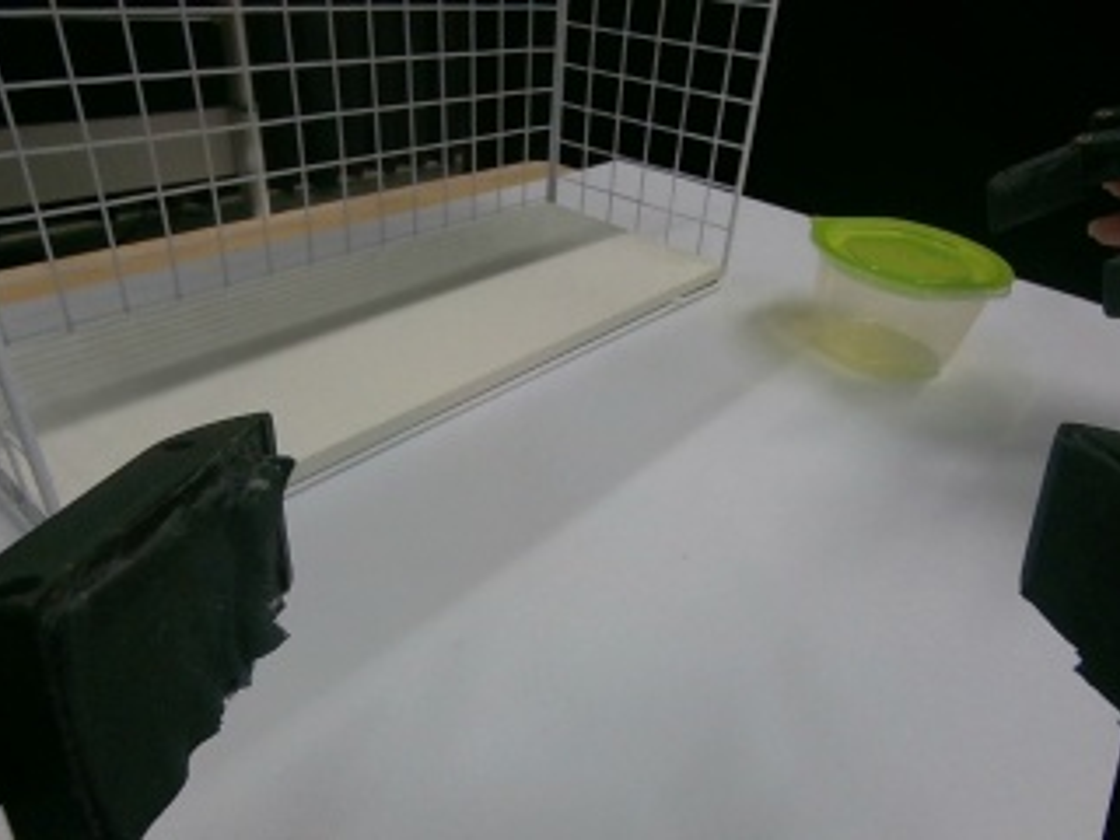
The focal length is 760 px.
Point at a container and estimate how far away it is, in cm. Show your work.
Position in the image: (911, 278)
Opposite edges: (818, 296), (986, 301)
Size in pixels = √((986 - 818)² + (301 - 296)²) = 168 px
Real size ≈ 8.2 cm
Distance = focal length × real size / size in pixels = 760 × 8.2 / 168 = 37.1 cm
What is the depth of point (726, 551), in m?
0.29
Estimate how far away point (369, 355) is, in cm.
35.9
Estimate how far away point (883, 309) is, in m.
0.39
